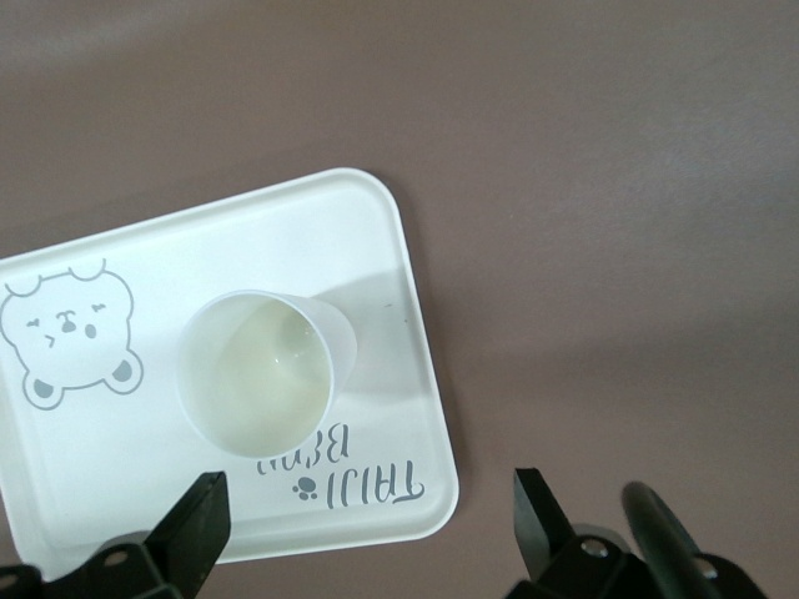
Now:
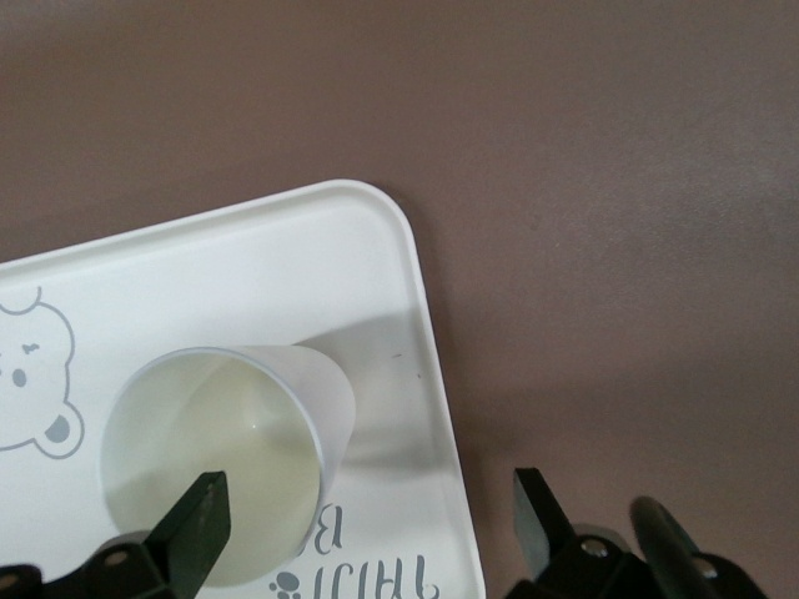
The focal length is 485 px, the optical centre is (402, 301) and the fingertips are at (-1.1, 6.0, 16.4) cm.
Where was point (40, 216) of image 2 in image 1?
[102, 201]
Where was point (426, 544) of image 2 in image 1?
[413, 452]
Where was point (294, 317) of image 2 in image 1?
[306, 276]
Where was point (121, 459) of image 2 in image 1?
[188, 379]
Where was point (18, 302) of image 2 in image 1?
[87, 271]
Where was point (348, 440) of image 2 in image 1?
[351, 371]
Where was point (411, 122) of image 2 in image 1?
[396, 121]
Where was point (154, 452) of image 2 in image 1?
[210, 373]
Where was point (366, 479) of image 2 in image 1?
[365, 402]
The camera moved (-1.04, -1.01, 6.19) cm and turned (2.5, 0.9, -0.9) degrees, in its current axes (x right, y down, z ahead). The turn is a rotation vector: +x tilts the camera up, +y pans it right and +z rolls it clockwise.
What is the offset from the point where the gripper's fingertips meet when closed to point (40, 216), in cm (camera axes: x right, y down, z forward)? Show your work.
Same point in image 1: (102, 201)
Lens distortion: small
With the camera's turn undone = (102, 201) rotated by (-2.5, -0.9, 0.9) degrees = (95, 217)
Shift in x = 95 − 40 = 55 px
Pixels from centre = 95 − 402 = -307 px
Depth = (focal length × move right − pixels from centre × move ahead) / shift = (485 × (-1.04) − (-307) × 6.19) / 55 = (-504.4 − (-1900.33)) / 55 = 1395.93 / 55 = 25.4 cm
Right of the camera ≈ -19.2 cm
Down from the camera ≈ -4.5 cm
Offset = (right, down, depth) − fingertips = (-19.2, -4.5, 25.4) − (-1.1, 6.0, 16.4) = (-18.1, -10.5, 9.0) cm
Between the fingers? no
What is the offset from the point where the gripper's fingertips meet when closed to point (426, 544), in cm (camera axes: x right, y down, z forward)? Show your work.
Same point in image 1: (413, 452)
Lens distortion: small
With the camera's turn undone = (413, 452) rotated by (-2.5, -0.9, 0.9) degrees = (403, 476)
Shift in y = 476 − 544 = -68 px
Pixels from centre = 476 − 301 = 175 px
Depth = (focal length × move down − pixels from centre × move ahead) / shift = (485 × (-1.01) − 175 × 6.19) / (-68) = (-489.85 − 1083.25) / (-68) = -1573.1 / (-68) = 23.1 cm
Right of the camera = (x − centre x) × depth / focal length = (426 − 402) × 23.1 / 485 = 1.1 cm
Down from the camera = (y − centre y) × depth / focal length = (544 − 301) × 23.1 / 485 = 11.6 cm
Offset = (right, down, depth) − fingertips = (1.1, 11.6, 23.1) − (-1.1, 6.0, 16.4) = (2.2, 5.6, 6.7) cm
Between the fingers? no
